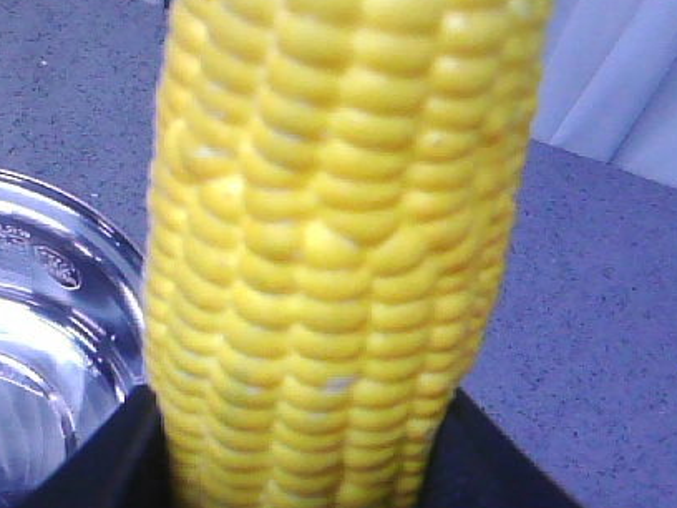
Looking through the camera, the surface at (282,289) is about 9.2 cm away.
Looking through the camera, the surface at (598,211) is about 61.5 cm away.
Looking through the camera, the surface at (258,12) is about 8.0 cm away.
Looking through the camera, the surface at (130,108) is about 58.1 cm away.
